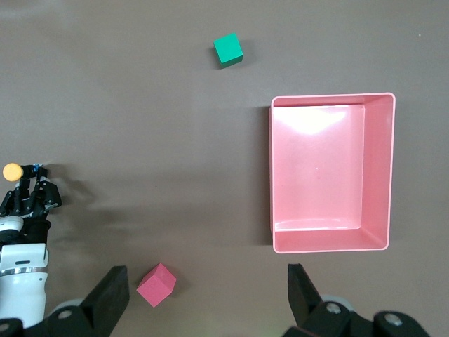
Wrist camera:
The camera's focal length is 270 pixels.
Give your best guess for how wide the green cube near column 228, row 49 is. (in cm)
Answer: 5.2 centimetres
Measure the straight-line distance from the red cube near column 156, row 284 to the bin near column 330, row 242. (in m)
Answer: roughly 0.406 metres
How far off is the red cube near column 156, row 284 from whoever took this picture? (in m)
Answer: Estimated at 0.621 metres.
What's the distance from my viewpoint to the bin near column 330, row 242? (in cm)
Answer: Estimated at 60.1 centimetres.
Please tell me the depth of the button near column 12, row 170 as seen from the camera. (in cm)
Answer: Maybe 57.0 centimetres.
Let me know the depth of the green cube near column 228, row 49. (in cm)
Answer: Roughly 56.5 centimetres.
